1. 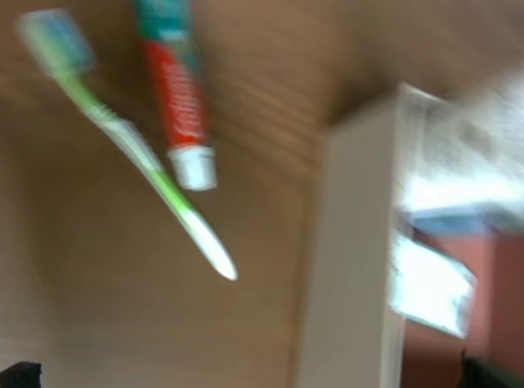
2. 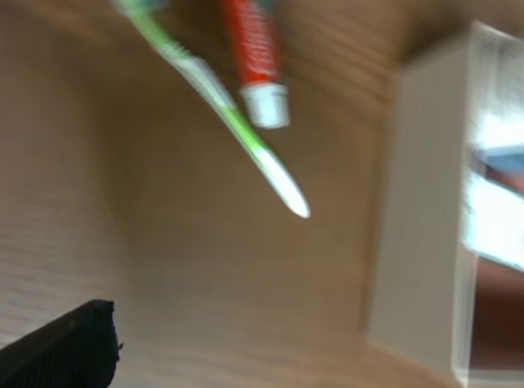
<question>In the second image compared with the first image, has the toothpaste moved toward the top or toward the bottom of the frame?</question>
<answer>Toward the top</answer>
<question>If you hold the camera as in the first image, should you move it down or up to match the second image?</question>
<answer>Down</answer>
